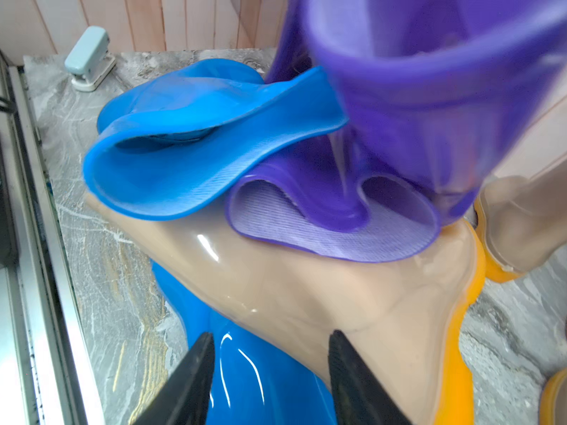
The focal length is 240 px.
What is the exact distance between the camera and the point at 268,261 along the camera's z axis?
0.148 m

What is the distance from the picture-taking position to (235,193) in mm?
121

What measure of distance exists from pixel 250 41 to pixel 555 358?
786 mm

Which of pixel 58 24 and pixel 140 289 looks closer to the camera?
pixel 140 289

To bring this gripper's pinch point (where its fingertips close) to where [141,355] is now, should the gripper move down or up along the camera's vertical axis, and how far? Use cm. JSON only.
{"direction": "down", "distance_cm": 6.1}

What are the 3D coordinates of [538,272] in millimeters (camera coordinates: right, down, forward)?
(380, 83, 373)

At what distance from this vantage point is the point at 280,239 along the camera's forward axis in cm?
14.2

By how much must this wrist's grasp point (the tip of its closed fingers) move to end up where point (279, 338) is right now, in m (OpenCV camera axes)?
(0.001, 0.023, 0.051)

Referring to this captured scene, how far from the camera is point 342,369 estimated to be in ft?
0.266

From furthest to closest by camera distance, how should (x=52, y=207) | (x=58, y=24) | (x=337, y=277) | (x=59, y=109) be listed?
(x=58, y=24), (x=59, y=109), (x=52, y=207), (x=337, y=277)

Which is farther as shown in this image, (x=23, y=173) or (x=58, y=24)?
(x=58, y=24)

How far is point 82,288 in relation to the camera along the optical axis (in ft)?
0.689

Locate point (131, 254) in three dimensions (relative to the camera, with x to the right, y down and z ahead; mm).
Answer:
(-156, 40, 237)

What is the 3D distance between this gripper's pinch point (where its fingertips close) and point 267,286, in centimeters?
5.1

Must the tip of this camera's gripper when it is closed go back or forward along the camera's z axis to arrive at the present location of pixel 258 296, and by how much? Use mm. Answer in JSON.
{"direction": "forward", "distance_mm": 49}

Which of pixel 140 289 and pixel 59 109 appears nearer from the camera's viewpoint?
pixel 140 289

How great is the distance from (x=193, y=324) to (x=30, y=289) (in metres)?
0.149

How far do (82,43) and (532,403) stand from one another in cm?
71.1

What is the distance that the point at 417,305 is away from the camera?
0.173 m

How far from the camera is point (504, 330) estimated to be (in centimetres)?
30.0

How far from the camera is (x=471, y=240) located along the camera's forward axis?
24.3cm

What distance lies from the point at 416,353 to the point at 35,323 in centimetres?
29.1

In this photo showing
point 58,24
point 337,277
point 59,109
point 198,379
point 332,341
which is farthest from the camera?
point 58,24

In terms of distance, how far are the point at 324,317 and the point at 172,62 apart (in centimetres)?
52.4

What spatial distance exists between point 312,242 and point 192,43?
1.979 feet

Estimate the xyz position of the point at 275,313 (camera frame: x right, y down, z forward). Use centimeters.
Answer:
(-0.6, 5.7, 14.4)

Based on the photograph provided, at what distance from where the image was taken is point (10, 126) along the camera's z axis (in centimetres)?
28.3
